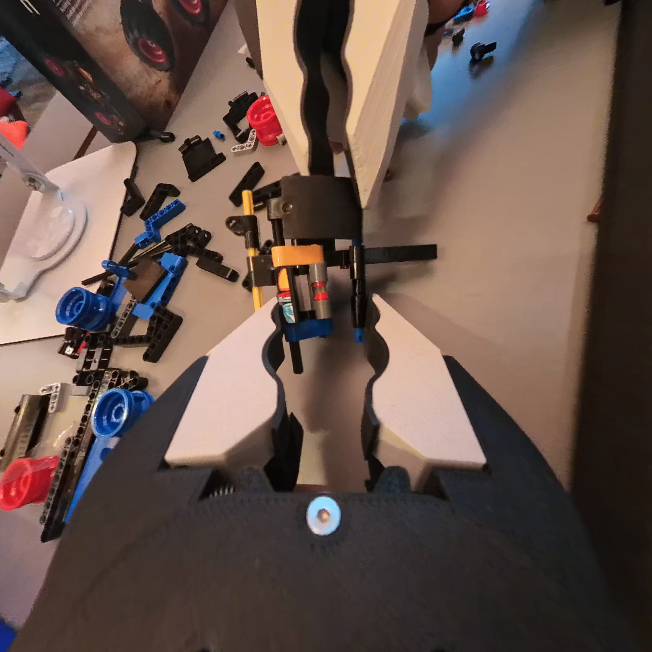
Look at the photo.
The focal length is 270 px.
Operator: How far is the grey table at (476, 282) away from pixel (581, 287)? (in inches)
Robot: Approximately 1.8 inches.
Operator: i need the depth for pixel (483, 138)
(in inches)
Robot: Depth: 6.9 inches.
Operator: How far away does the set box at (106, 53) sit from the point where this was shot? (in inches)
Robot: It's 9.2 inches away.
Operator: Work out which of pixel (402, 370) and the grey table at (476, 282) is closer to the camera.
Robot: Closer: pixel (402, 370)
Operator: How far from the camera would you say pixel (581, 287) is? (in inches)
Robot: Looks like 5.3 inches.
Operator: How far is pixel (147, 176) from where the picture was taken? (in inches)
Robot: It's 11.0 inches away.
